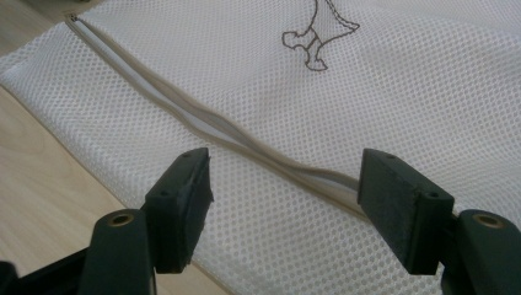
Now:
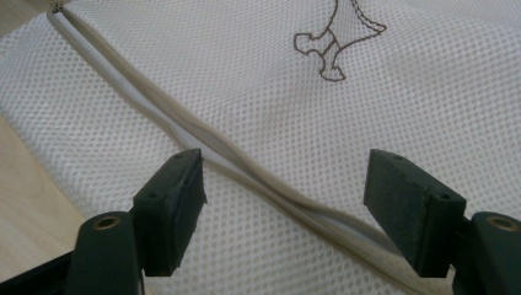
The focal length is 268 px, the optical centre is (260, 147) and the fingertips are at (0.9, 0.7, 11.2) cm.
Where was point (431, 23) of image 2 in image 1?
[396, 20]
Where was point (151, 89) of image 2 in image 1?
[162, 82]
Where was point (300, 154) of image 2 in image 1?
[293, 130]
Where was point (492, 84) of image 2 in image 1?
[453, 70]
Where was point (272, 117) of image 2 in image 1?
[267, 101]
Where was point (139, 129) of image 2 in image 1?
[153, 116]
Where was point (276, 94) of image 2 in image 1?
[270, 82]
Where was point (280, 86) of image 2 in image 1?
[273, 75]
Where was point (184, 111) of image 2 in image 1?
[192, 99]
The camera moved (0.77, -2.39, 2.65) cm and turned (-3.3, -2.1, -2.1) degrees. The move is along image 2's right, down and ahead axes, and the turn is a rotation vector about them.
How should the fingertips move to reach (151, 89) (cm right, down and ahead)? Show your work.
Same point in image 1: (162, 82)
Lens distortion: small
With the camera's turn undone = (162, 82) rotated by (3.3, 2.1, 2.1) degrees = (174, 63)
Shift in y = 63 - 89 = -26 px
Pixels from centre = 63 - 147 = -84 px
Depth = (focal length * move down - pixels from centre * move ahead) / shift = (268 * (-2.39) - (-84) * 2.65) / (-26) = (-640.52 - (-222.6)) / (-26) = -417.92 / (-26) = 16.1 cm
Right of the camera = (x - centre x) * depth / focal length = (151 - 260) * 16.1 / 268 = -6.5 cm
Down from the camera = (y - centre y) * depth / focal length = (89 - 147) * 16.1 / 268 = -3.5 cm
Offset = (right, down, depth) - fingertips = (-6.5, -3.5, 16.1) - (0.9, 0.7, 11.2) = (-7.4, -4.2, 4.9) cm
Would closing now pinch that exact spot? no
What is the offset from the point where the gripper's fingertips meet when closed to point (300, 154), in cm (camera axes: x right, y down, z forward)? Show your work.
Same point in image 1: (293, 130)
Lens distortion: small
With the camera's turn undone = (293, 130) rotated by (3.3, 2.1, 2.1) degrees = (304, 116)
Shift in y = 116 - 154 = -38 px
Pixels from centre = 116 - 147 = -31 px
Depth = (focal length * move down - pixels from centre * move ahead) / shift = (268 * (-2.39) - (-31) * 2.65) / (-38) = (-640.52 - (-82.15)) / (-38) = -558.37 / (-38) = 14.7 cm
Right of the camera = (x - centre x) * depth / focal length = (300 - 260) * 14.7 / 268 = 2.2 cm
Down from the camera = (y - centre y) * depth / focal length = (154 - 147) * 14.7 / 268 = 0.4 cm
Offset = (right, down, depth) - fingertips = (2.2, 0.4, 14.7) - (0.9, 0.7, 11.2) = (1.3, -0.3, 3.5) cm
Would closing now pinch that exact spot? no
